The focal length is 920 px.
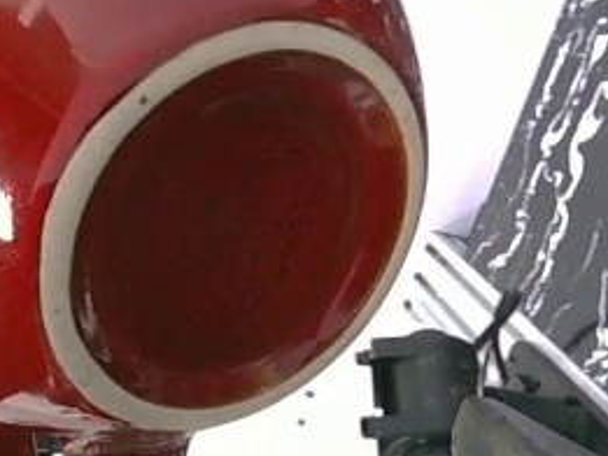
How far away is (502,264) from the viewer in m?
0.748

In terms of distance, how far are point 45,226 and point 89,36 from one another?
2.3cm

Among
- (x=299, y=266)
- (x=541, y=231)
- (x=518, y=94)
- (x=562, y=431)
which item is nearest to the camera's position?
(x=299, y=266)

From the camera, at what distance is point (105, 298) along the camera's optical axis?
0.389 ft

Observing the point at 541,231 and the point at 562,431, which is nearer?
the point at 562,431

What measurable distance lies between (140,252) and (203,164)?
0.015 meters

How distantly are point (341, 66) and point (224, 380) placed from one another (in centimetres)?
4.8

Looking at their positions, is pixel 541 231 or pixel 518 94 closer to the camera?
pixel 541 231

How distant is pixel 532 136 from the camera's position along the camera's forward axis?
0.750m

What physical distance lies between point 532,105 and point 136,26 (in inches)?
27.14

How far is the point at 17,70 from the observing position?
0.339ft

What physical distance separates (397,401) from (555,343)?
170 millimetres

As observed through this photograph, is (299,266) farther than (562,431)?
No

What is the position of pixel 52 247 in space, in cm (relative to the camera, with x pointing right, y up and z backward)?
(-3.0, -0.2, -10.8)

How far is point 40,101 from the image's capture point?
103 millimetres

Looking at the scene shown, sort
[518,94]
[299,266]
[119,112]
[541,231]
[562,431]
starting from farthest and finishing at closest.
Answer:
[518,94], [541,231], [562,431], [299,266], [119,112]

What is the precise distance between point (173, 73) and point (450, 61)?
732 millimetres

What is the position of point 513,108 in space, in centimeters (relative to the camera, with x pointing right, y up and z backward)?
(17.3, 9.9, -79.2)

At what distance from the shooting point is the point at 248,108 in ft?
0.400

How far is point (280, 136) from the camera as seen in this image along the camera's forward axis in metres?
0.128

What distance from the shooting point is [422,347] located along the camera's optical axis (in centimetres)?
55.0

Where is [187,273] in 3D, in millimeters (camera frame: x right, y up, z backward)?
(-17, -7, -131)

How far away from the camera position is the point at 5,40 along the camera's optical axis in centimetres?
10.3
